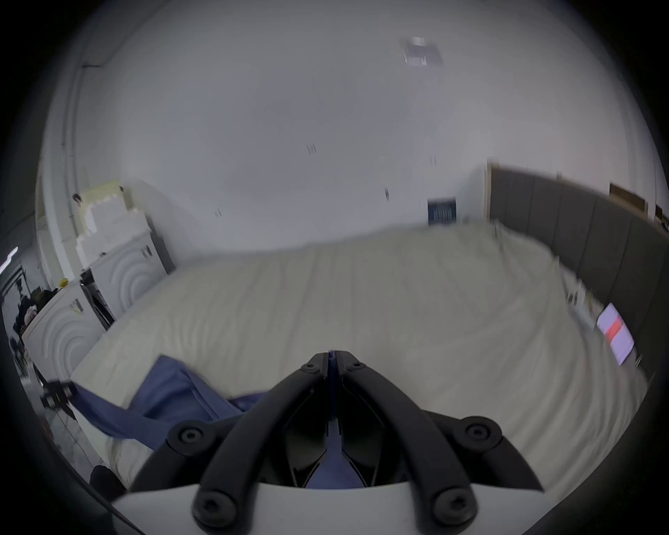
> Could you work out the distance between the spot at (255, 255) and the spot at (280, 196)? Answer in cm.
34.3 cm
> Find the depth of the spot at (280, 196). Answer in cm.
99.2 cm
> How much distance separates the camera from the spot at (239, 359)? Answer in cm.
40.0 cm
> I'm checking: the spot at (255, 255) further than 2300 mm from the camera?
No
